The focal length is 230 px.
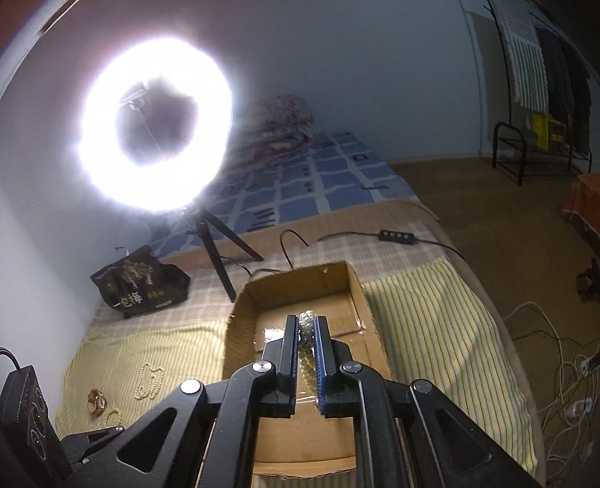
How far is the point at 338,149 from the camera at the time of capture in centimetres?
103.8

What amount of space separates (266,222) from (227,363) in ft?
1.49

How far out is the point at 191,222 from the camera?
0.38m

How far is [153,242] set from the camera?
2.649 ft

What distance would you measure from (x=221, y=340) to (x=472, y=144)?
213.0 centimetres

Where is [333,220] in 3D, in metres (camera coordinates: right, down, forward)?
(0.074, -0.092, 0.528)

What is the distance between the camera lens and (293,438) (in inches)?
8.20

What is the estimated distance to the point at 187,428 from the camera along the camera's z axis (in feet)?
0.16

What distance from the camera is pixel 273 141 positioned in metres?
0.98

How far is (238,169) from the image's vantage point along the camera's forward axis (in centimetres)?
105.9

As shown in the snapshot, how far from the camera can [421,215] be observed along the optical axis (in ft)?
1.53

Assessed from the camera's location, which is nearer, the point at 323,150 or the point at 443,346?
the point at 443,346

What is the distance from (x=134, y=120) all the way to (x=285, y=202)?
0.52 meters

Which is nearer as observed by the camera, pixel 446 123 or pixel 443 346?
pixel 443 346

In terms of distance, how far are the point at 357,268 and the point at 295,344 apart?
12.42 inches

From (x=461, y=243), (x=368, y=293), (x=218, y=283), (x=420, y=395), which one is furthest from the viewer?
(x=461, y=243)

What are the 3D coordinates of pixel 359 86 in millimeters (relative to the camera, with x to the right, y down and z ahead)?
(376, -1142, 1168)

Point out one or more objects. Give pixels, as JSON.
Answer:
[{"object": "thick pearl necklace", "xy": [306, 338]}]
